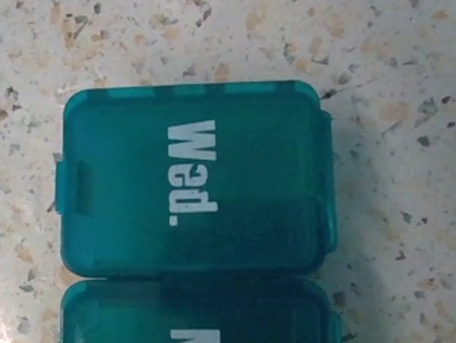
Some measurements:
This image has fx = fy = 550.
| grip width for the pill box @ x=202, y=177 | 27 mm |
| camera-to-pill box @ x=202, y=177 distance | 79 mm |
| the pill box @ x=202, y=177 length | 40 mm |
